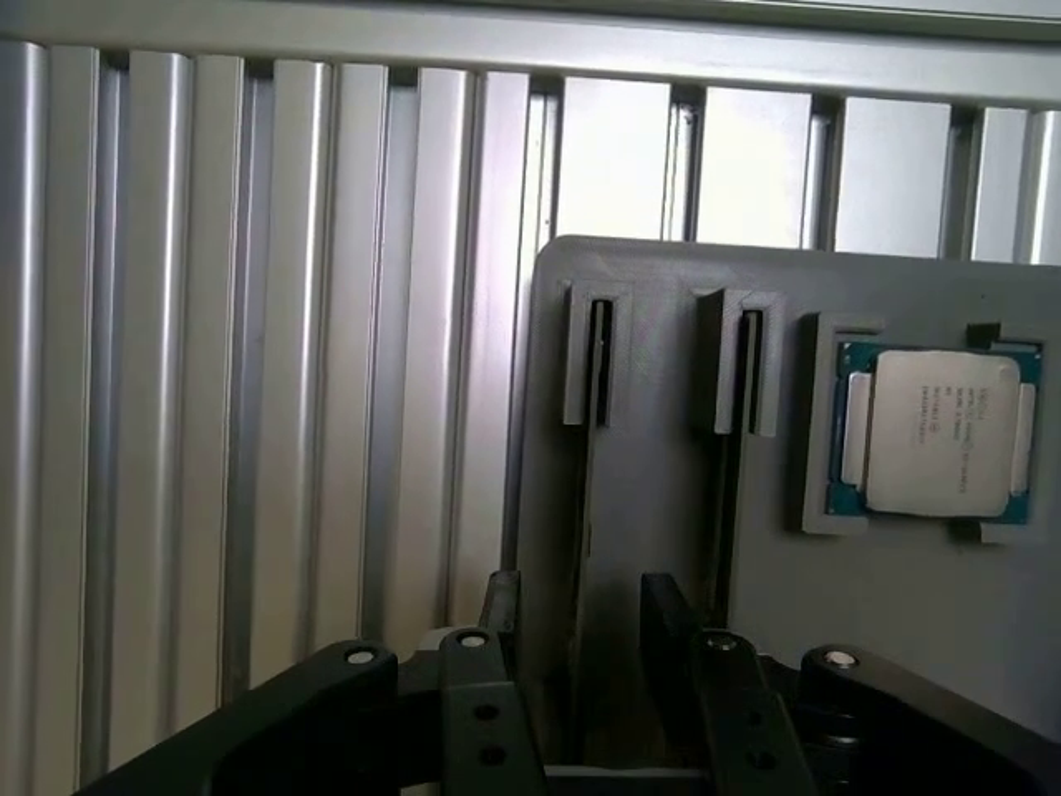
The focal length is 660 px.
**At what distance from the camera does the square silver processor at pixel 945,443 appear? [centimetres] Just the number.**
16.5

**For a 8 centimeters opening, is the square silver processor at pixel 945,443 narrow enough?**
Yes

